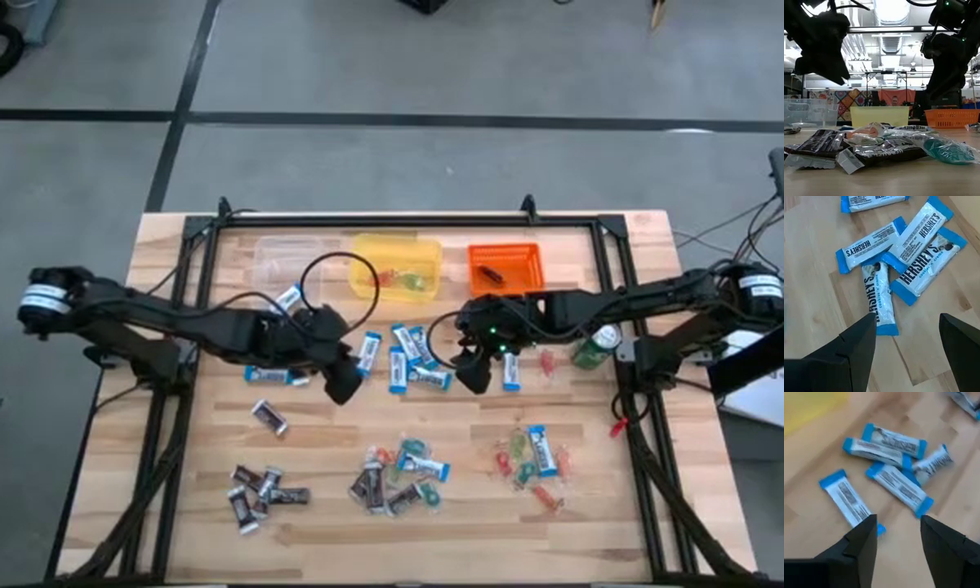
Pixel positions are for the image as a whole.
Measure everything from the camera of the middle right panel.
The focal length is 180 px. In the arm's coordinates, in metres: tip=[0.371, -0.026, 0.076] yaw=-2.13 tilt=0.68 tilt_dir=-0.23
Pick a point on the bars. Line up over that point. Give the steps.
Bars: at (897, 245)
Spot straight below the gripper: (925, 331)
Gap right in the image ≈ -0.025 m
Gap up in the image ≈ 0.092 m
Image right, in the arm's axes = (cos(yaw), sin(yaw)) = (cos(-2.13), sin(-2.13)) = (-0.531, -0.848)
Image up, in the arm's axes = (-sin(yaw), cos(yaw)) = (0.848, -0.531)
Move = gap right · image right + gap up · image up = -0.025 · (-0.531, -0.848) + 0.092 · (0.848, -0.531) = (0.091, -0.028) m
Target = tip + move = (0.371, -0.026) + (0.091, -0.028) = (0.462, -0.054) m
Distance to move = √(0.091² + (-0.028)²) = 0.095 m
Lined up before moving (within 0.02 m)? 0.095 ≥ 0.02, so no
